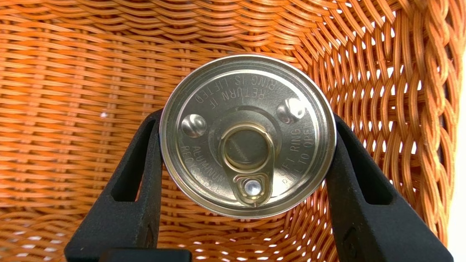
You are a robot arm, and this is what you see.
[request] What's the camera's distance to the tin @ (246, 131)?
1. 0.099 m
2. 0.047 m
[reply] 1
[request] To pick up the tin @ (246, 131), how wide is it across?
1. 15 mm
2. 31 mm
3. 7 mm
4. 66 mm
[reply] 4
